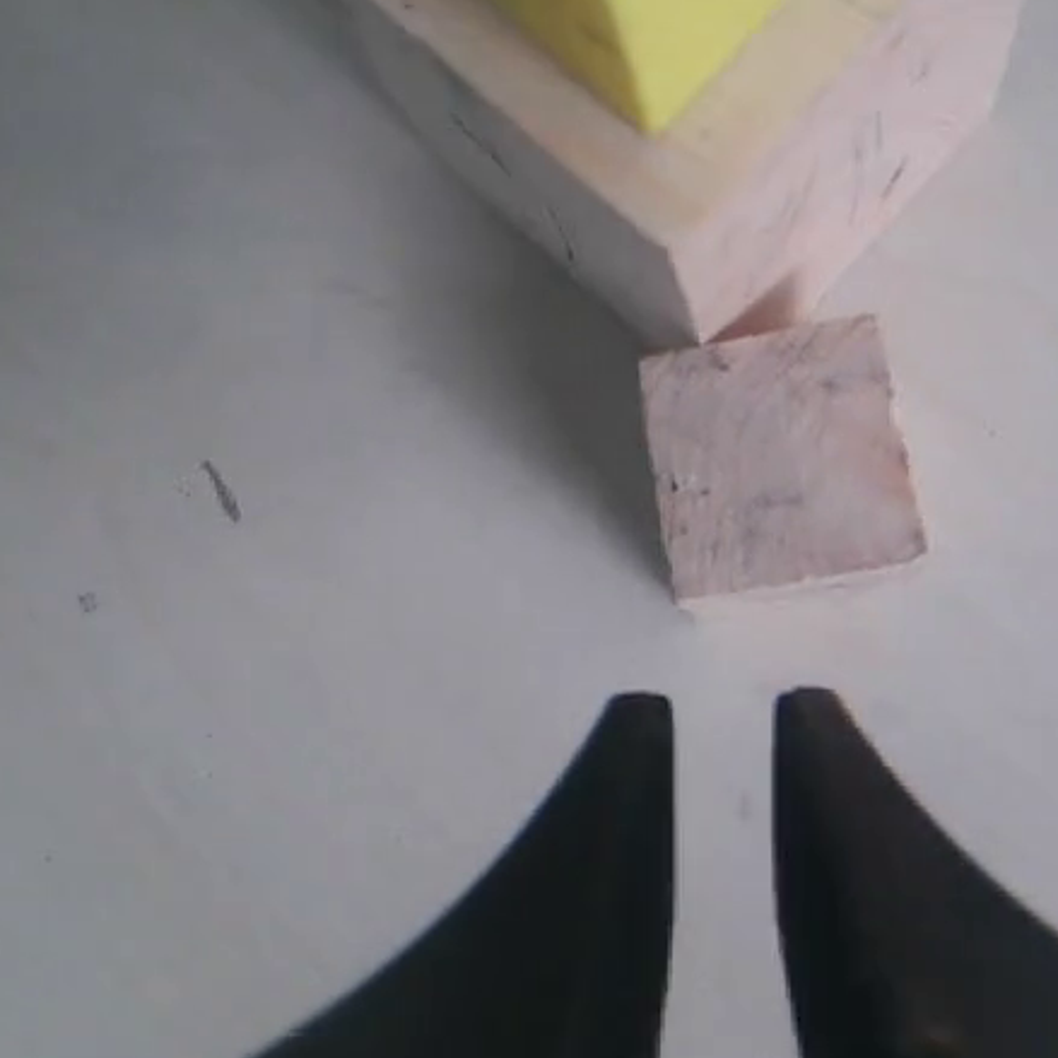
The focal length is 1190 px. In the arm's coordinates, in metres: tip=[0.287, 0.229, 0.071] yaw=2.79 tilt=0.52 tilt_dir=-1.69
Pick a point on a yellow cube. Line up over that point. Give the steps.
Yellow cube: pixel (642, 3)
Going straight down, the gripper lands at: (774, 717)
Error right in the picture ≈ -0.009 m
Error up in the picture ≈ 0.080 m
Picture right, in the arm's axes = (cos(yaw), sin(yaw)) = (cos(2.79), sin(2.79)) = (-0.939, 0.344)
Picture up, in the arm's axes = (-sin(yaw), cos(yaw)) = (-0.344, -0.939)
Move = error right · picture right + error up · picture up = -0.009 · (-0.939, 0.344) + 0.080 · (-0.344, -0.939) = (-0.019, -0.078) m
Target = tip + move = (0.287, 0.229) + (-0.019, -0.078) = (0.268, 0.151) m
Length of the move = √((-0.019)² + (-0.078)²) = 0.080 m
Lined up before moving (within 0.02 m)? 0.080 ≥ 0.02, so no
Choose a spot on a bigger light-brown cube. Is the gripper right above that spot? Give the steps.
Bigger light-brown cube: pixel (779, 461)
Going straight down, the gripper lands at: (774, 717)
Error right in the picture ≈ 0.003 m
Error up in the picture ≈ 0.041 m
Picture right, in the arm's axes = (cos(yaw), sin(yaw)) = (cos(2.79), sin(2.79)) = (-0.939, 0.344)
Picture up, in the arm's axes = (-sin(yaw), cos(yaw)) = (-0.344, -0.939)
Move = error right · picture right + error up · picture up = 0.003 · (-0.939, 0.344) + 0.041 · (-0.344, -0.939) = (-0.017, -0.037) m
Target = tip + move = (0.287, 0.229) + (-0.017, -0.037) = (0.270, 0.192) m
Length of the move = √((-0.017)² + (-0.037)²) = 0.041 m
Lined up (within 0.02 m)? 0.041 ≥ 0.02, so no
